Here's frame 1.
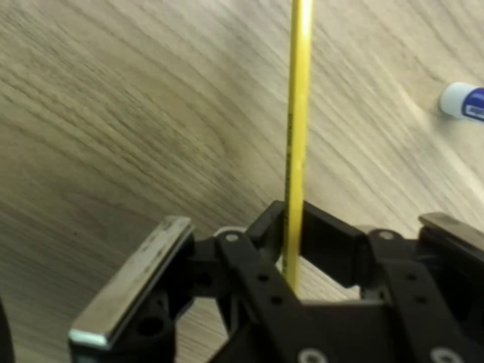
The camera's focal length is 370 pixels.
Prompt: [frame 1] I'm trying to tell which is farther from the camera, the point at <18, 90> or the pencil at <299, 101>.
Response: point at <18, 90>

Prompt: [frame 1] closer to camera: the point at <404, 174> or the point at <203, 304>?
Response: point at <203, 304>

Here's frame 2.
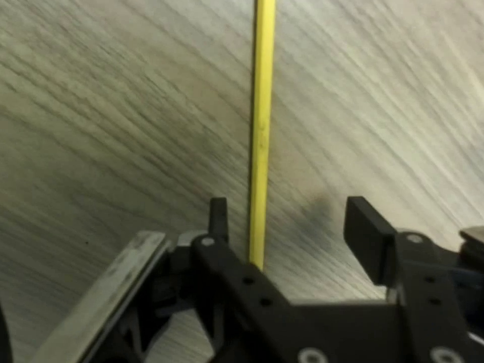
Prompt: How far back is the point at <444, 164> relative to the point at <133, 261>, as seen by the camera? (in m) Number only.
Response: 0.080

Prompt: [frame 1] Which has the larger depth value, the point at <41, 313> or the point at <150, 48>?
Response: point at <41, 313>

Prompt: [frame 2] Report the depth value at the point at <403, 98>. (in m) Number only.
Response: 0.171

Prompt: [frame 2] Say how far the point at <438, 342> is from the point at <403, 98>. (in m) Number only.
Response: 0.124

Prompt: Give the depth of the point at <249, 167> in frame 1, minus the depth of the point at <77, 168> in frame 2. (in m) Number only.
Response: 0.046

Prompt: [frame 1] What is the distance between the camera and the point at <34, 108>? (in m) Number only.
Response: 0.171

